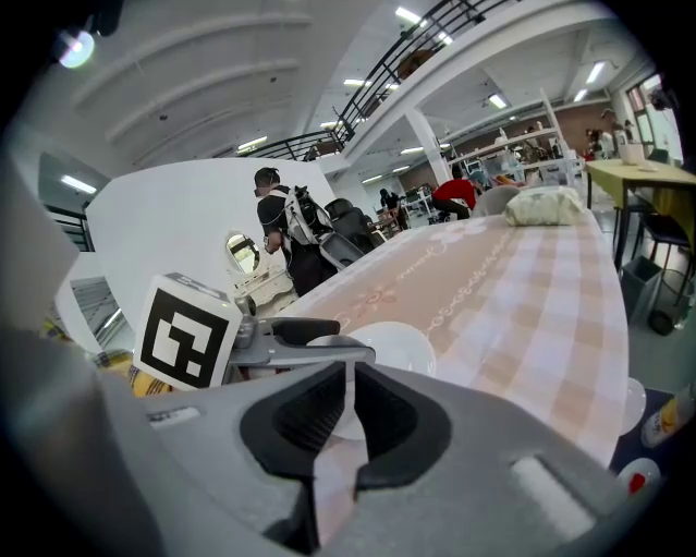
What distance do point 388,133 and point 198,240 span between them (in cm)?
377.8

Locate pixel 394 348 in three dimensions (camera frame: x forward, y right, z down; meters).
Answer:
(0.185, 0.056, 0.084)

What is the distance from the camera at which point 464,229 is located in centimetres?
39.5

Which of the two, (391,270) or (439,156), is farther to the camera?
(439,156)

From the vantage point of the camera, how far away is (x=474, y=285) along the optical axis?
0.207 metres

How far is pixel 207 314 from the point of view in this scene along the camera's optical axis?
3.09 inches

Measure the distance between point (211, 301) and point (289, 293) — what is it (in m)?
2.138

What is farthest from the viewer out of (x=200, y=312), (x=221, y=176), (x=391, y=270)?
(x=221, y=176)

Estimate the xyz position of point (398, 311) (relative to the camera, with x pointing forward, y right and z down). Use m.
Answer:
(0.254, 0.080, 0.052)

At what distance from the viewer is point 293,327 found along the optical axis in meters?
0.188

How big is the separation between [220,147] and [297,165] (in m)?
2.976

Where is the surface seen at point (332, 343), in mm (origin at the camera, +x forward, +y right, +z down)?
(144, -14, 60)

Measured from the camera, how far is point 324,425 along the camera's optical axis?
7.4 centimetres

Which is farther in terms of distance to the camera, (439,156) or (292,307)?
(439,156)

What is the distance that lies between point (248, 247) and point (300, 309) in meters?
2.031

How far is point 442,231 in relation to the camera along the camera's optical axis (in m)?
0.466

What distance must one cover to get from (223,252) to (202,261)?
0.302 m

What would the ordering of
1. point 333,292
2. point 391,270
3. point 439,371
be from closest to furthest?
point 439,371
point 391,270
point 333,292

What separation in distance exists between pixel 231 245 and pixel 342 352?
2.424 metres

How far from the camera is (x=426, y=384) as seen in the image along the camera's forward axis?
6.9 cm

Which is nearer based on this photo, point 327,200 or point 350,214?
point 350,214

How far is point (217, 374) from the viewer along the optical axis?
0.249ft

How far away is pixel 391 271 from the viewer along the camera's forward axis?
0.396m
